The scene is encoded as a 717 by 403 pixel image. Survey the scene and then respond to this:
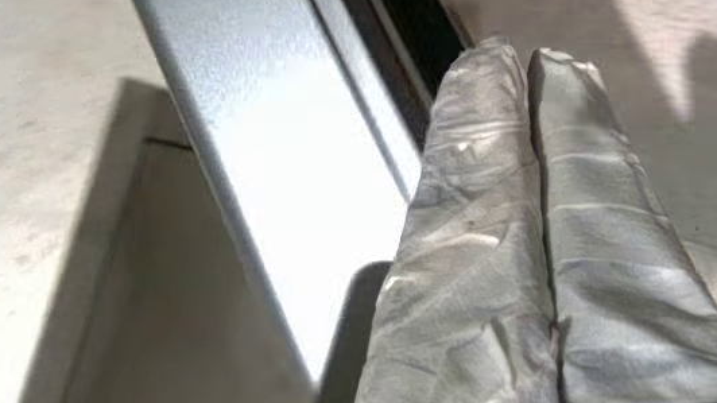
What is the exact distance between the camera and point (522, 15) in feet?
1.354

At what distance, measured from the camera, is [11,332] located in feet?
1.602

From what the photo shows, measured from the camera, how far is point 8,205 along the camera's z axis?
1.618 ft

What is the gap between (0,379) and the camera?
1.605 ft

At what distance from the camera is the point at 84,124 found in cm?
48.3
